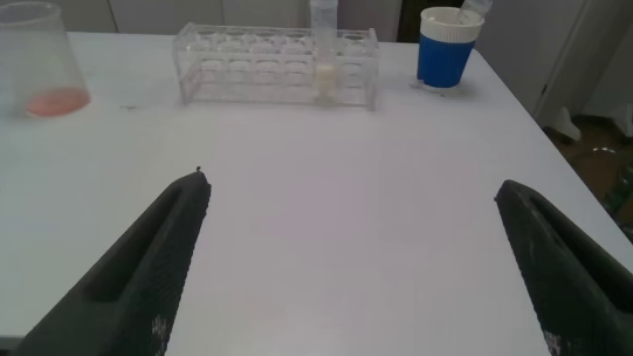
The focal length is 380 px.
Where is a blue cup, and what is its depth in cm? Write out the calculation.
Position in the image: (447, 38)
Edges: (419, 46), (470, 50)
Size in pixels = √((470 − 419)² + (50 − 46)²) = 51 px
Physical size ≈ 6.3 cm
Depth = focal length × physical size / size in pixels = 380 × 6.3 / 51 = 46.9 cm
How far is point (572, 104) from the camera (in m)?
1.687
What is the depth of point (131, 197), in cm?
33.8
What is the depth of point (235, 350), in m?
0.233
